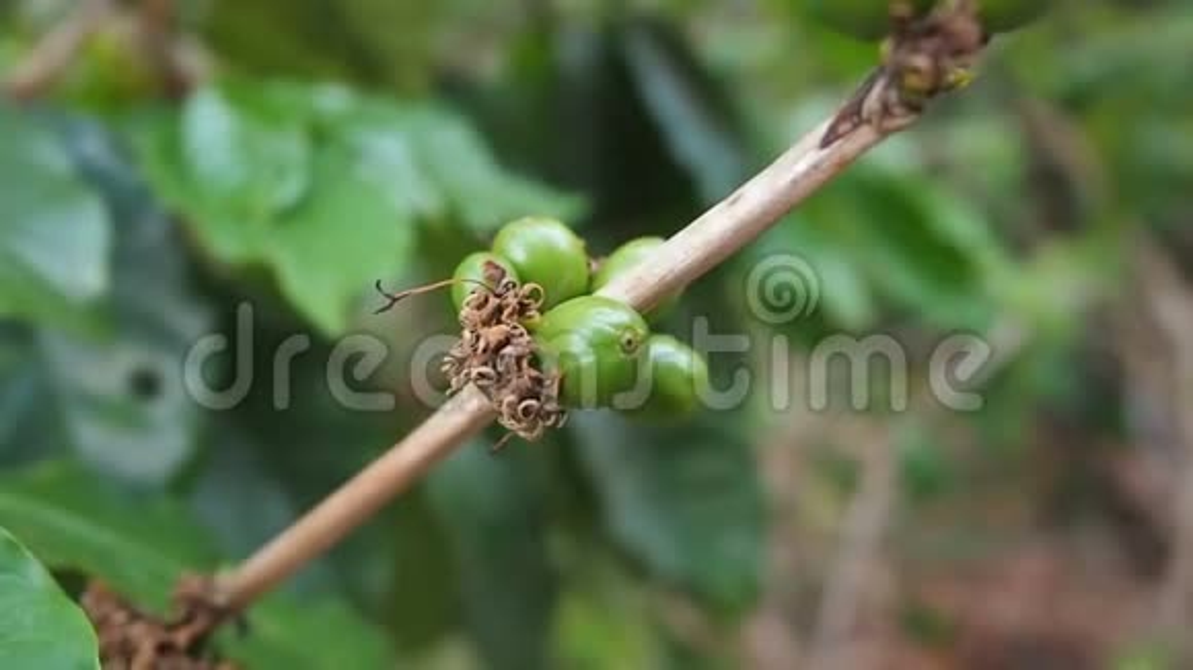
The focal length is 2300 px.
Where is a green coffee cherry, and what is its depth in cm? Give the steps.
Pixel: (591, 348)
Endpoints: (587, 407), (597, 296)
Span in pixels = √((597 − 587)² + (407 − 296)²) = 111 px
Real span ≈ 1.2 cm
Depth = focal length × real span / span in pixels = 2300 × 1.2 / 111 = 24.9 cm
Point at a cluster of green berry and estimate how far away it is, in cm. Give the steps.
Pixel: (589, 321)
Endpoints: (494, 239), (690, 412)
Span in pixels = √((690 − 494)² + (412 − 239)²) = 261 px
Real span ≈ 2.9 cm
Depth = focal length × real span / span in pixels = 2300 × 2.9 / 261 = 25.6 cm
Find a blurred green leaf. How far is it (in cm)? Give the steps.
Pixel: (326, 185)
Endpoints: (145, 165), (576, 202)
Span in pixels = √((576 − 145)² + (202 − 165)²) = 433 px
Real span ≈ 7.6 cm
Depth = focal length × real span / span in pixels = 2300 × 7.6 / 433 = 40.4 cm
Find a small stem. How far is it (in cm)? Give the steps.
Pixel: (474, 405)
Endpoints: (214, 597), (893, 128)
Span in pixels = √((893 − 214)² + (597 − 128)²) = 825 px
Real span ≈ 8.9 cm
Depth = focal length × real span / span in pixels = 2300 × 8.9 / 825 = 24.8 cm
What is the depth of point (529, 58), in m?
0.550
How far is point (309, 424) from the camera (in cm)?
48.0
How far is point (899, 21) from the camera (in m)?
0.247
